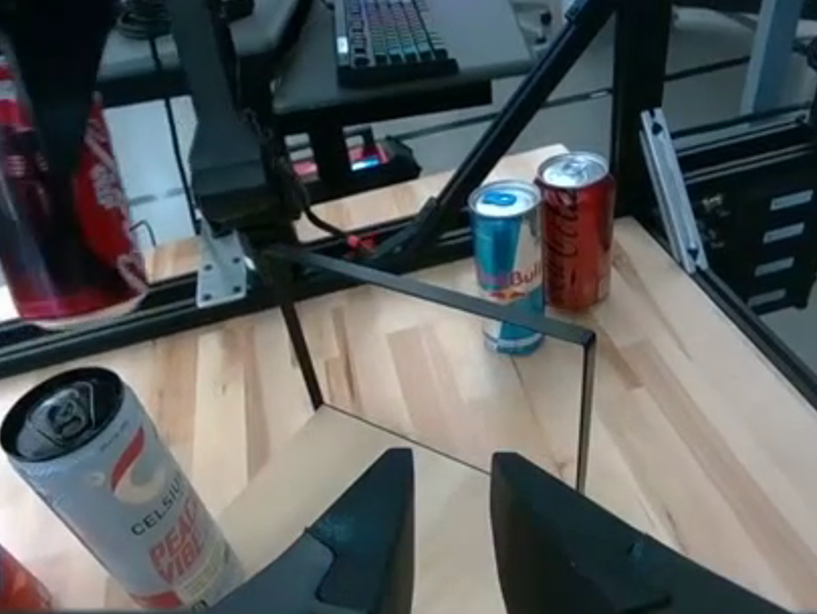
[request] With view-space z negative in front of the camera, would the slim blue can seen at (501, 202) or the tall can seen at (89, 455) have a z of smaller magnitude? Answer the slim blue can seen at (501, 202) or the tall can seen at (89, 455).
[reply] the tall can
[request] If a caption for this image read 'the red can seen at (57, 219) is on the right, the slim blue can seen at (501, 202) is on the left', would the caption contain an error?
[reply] yes
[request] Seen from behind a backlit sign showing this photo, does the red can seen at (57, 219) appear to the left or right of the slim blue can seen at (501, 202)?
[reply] right
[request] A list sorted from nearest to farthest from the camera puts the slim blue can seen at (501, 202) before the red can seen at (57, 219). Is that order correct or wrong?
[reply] wrong
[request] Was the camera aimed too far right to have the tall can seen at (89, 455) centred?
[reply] yes
